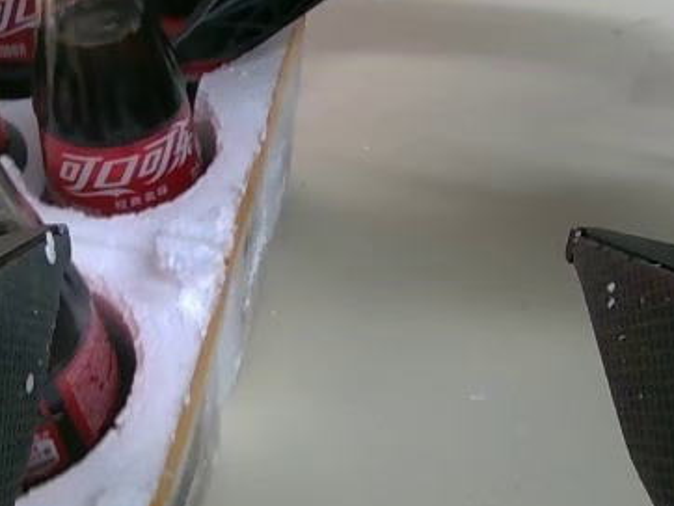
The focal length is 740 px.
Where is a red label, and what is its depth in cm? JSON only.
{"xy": [151, 172], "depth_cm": 21.9}
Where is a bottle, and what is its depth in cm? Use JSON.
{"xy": [110, 97], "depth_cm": 20.5}
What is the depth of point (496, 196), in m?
0.34
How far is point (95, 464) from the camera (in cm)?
15.5
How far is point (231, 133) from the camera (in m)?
0.23
